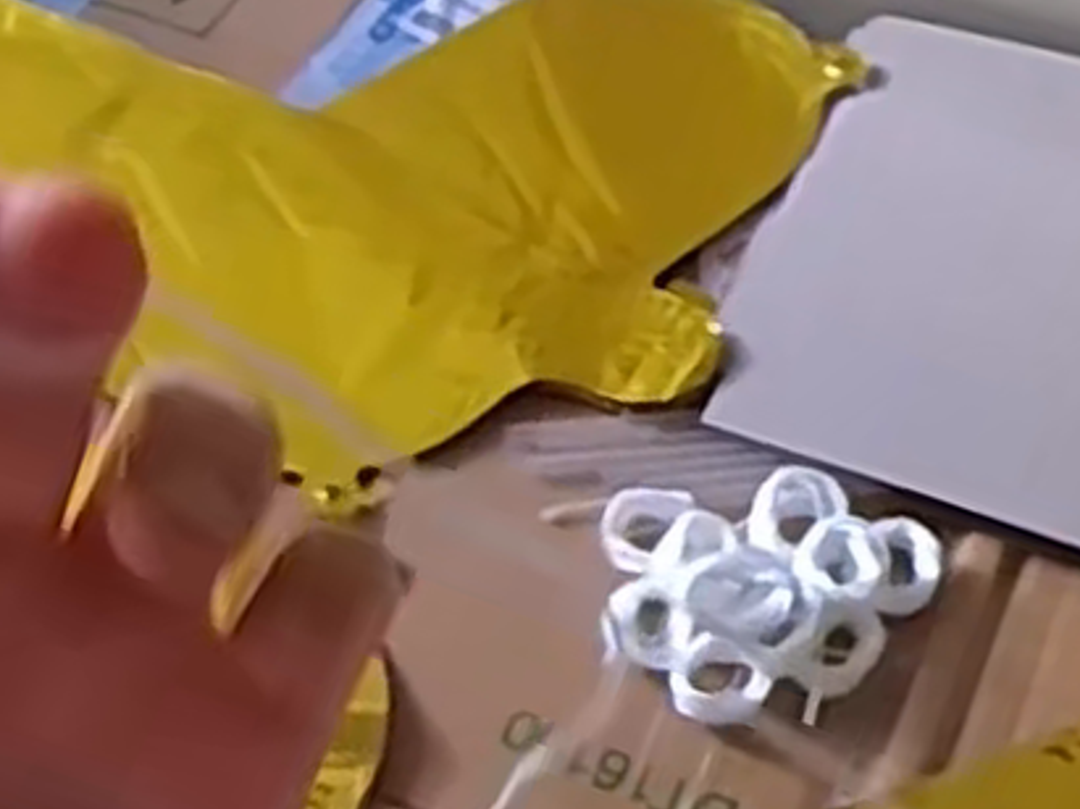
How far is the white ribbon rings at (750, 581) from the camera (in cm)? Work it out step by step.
Edge pixels: (602, 549), (944, 549)
Real size ≈ 9.2 cm
Apparent size = 944 − 602 = 342 px
Focal length ≈ 1780 px
Depth = focal length × real size / apparent size = 1780 × 9.2 / 342 = 47.9 cm
